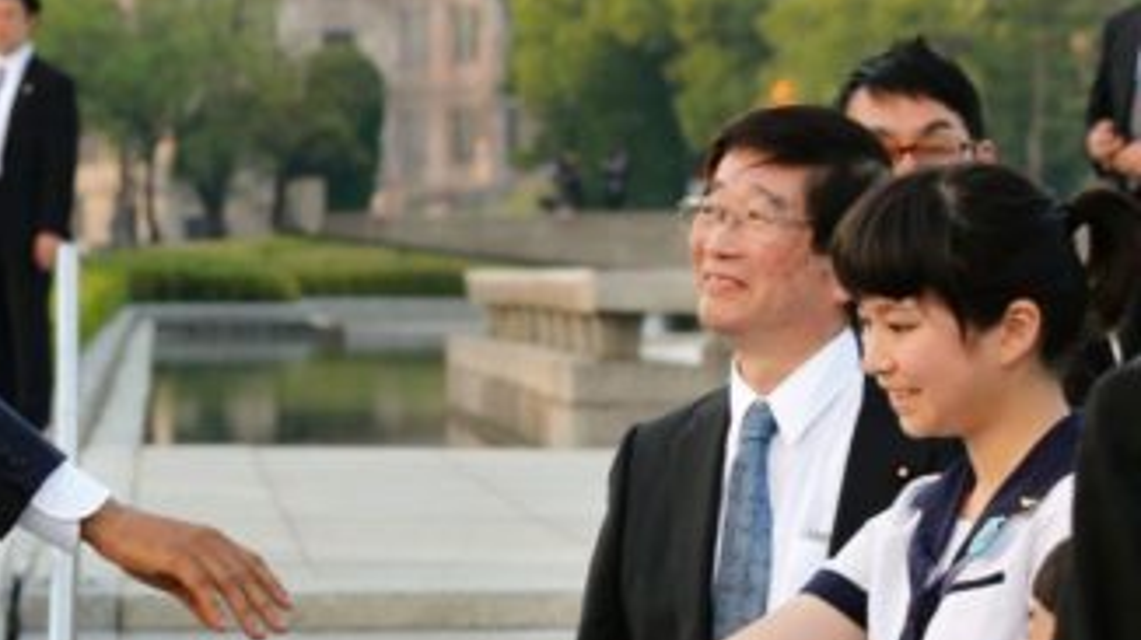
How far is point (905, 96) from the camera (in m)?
6.391
